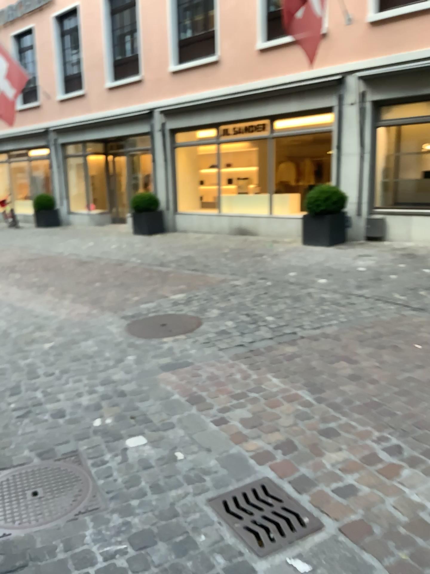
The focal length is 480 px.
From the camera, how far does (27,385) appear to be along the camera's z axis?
3.18m

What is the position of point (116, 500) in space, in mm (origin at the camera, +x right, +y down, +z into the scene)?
(-406, 911, 2002)

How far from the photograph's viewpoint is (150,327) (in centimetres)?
443

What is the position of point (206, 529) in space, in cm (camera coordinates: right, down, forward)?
(-3, 93, 181)

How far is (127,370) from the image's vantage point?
343 cm

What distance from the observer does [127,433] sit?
8.33ft

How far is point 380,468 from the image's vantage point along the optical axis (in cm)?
212

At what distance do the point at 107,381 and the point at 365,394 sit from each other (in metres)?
1.65

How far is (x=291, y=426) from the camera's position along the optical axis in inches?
99.8

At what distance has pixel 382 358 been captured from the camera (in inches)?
132

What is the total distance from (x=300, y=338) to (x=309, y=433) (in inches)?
58.4

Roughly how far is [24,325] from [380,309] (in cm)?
344

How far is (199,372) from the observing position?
332 cm

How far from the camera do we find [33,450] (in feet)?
7.87

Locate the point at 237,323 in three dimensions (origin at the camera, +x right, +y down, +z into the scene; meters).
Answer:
(0.21, 0.39, 4.43)

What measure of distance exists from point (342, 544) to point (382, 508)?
0.87 feet

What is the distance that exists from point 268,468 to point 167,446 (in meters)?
0.53

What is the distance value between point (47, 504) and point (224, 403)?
1142mm
